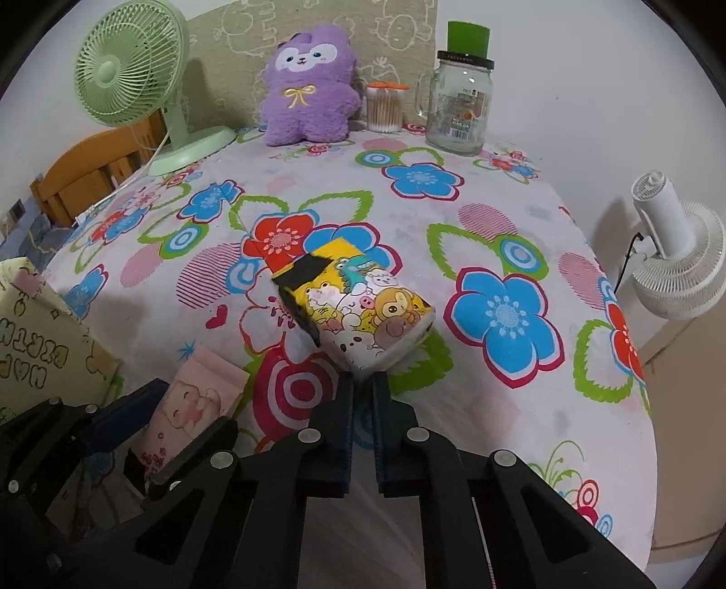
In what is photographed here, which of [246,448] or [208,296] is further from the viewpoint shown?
[208,296]

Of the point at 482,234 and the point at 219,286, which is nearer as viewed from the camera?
the point at 219,286

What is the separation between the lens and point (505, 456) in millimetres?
66

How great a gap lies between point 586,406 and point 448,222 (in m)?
0.17

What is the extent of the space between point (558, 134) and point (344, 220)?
1.558 ft

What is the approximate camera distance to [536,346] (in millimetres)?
140

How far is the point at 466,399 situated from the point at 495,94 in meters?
0.49

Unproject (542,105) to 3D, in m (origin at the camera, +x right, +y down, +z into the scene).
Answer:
(0.319, -0.359, 0.310)

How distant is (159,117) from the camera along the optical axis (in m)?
0.38

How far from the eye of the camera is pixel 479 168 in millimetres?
283

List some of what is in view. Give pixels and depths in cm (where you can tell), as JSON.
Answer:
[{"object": "yellow pack", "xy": [359, 304], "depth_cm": 12.6}, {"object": "white fan", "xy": [672, 263]}, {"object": "green fan", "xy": [132, 68]}, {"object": "swab jar", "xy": [385, 109], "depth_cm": 32.6}, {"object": "cloth", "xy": [499, 218], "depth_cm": 21.7}, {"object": "purple plush", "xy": [311, 86], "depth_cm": 27.6}]

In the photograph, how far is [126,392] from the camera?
0.12 metres

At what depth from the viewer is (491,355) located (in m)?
0.14

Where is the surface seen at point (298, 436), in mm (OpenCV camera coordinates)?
(-19, 38, 77)

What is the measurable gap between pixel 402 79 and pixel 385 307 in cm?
44.2

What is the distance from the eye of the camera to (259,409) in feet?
0.40

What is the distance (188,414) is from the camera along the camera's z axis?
0.360 ft

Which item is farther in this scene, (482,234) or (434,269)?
(482,234)
